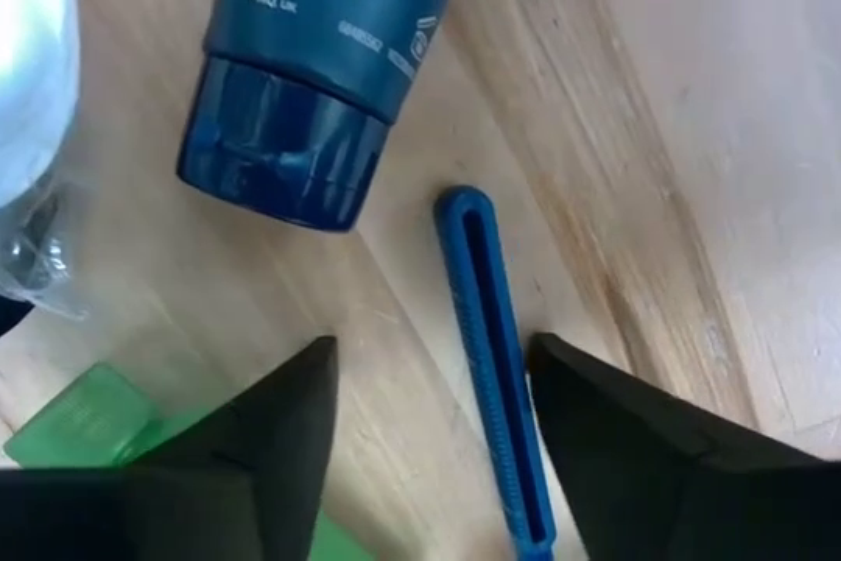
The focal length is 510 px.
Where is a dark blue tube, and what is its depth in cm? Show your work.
Position in the image: (296, 116)
Edges: (203, 68), (395, 119)
Span in pixels = √((395 - 203)² + (119 - 68)²) = 199 px
True span ≈ 2.9 cm
Depth = focal length · true span / span in pixels = 510 · 2.9 / 199 = 7.4 cm
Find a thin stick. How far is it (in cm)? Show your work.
Position in the image: (494, 366)
Edges: (473, 380), (524, 368)
Span in pixels = √((524 - 473)² + (380 - 368)²) = 52 px
True span ≈ 1.0 cm
Depth = focal length · true span / span in pixels = 510 · 1.0 / 52 = 9.8 cm
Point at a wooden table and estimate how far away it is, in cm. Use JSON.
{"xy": [681, 203], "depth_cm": 8.8}
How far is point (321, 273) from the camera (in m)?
0.089
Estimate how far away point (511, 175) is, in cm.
8.5
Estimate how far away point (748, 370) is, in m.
0.102
